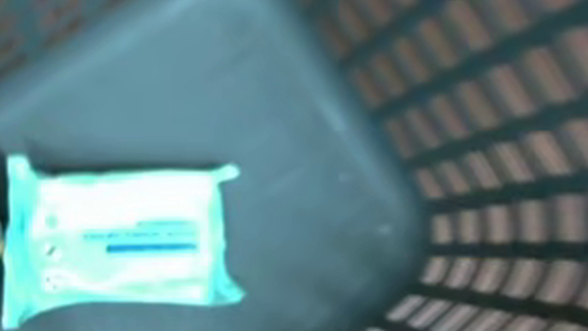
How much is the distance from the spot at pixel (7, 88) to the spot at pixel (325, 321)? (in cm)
Roughly 22.7cm in a straight line.
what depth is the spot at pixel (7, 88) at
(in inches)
The spot at pixel (7, 88) sits about 14.0in away.
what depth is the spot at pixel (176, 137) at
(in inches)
Roughly 15.2in.
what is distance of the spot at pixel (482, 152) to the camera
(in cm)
Estimated at 34.0cm.
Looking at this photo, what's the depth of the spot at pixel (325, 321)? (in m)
Maybe 0.395m.
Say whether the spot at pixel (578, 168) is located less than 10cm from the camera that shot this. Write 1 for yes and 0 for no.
0
